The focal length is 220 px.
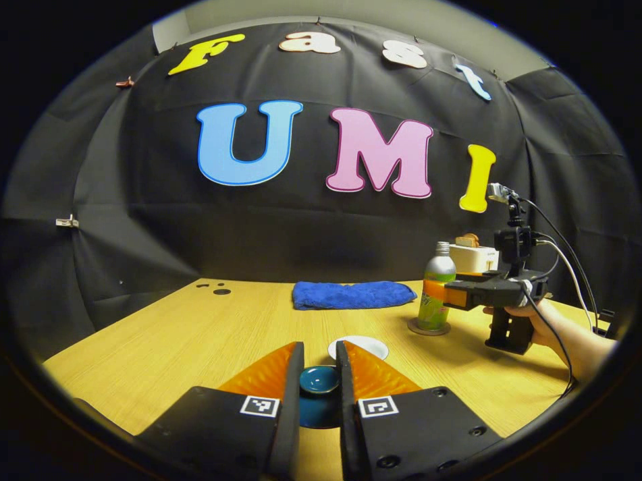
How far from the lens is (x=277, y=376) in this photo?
0.263ft

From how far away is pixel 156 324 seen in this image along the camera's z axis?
0.31 metres

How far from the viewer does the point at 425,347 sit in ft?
0.99

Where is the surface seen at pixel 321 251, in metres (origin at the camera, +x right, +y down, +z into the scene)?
(0.002, 0.038, 0.669)

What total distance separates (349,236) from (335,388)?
599 millimetres

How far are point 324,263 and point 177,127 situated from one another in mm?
723

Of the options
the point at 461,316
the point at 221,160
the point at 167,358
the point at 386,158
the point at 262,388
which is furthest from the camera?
the point at 386,158

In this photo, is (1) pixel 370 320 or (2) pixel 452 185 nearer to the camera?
(1) pixel 370 320

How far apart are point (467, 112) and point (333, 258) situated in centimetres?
92.2

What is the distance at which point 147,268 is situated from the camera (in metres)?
0.57

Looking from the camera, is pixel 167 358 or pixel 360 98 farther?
pixel 360 98

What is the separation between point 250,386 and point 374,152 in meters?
0.69

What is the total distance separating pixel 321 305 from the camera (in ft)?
1.66

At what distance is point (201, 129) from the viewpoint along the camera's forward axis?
51.9 cm

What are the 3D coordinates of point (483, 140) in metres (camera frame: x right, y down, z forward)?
(0.696, -0.493, 0.632)

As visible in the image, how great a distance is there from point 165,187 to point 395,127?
78.9 cm

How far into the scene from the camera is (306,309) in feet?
1.65

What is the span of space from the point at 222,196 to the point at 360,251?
475 millimetres

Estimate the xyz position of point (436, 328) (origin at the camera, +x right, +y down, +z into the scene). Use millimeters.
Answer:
(232, 197, 355)

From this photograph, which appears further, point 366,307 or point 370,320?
point 366,307

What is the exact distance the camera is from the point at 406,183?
642 millimetres

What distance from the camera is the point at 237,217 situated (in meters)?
0.62

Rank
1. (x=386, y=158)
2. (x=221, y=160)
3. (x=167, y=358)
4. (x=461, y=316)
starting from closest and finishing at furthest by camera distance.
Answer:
(x=167, y=358) < (x=461, y=316) < (x=221, y=160) < (x=386, y=158)
